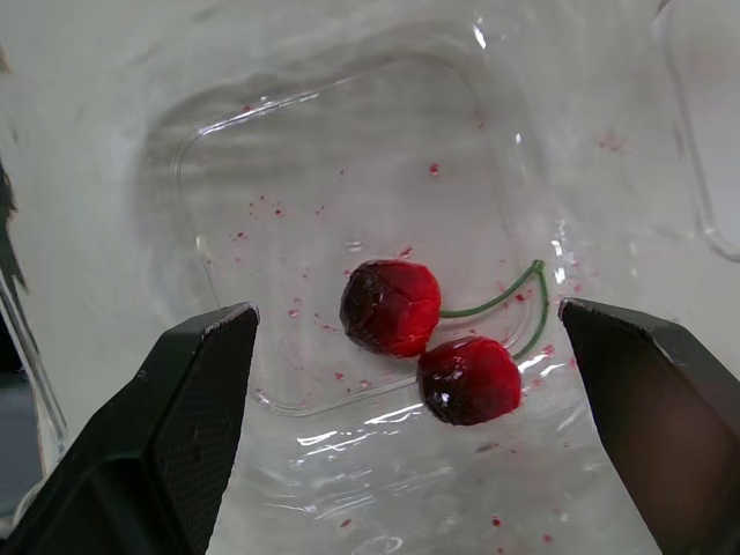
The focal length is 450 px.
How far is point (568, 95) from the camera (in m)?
0.139
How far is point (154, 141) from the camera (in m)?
0.150
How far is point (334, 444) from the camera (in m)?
0.158
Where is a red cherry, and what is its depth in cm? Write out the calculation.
Location: (468, 378)
Edges: (422, 396), (516, 365)
Size in pixels = sqrt((516 - 422)^2 + (396 - 365)^2) = 99 px
Actual size: about 2.9 cm
Depth = focal length * actual size / size in pixels = 450 * 2.9 / 99 = 13.2 cm
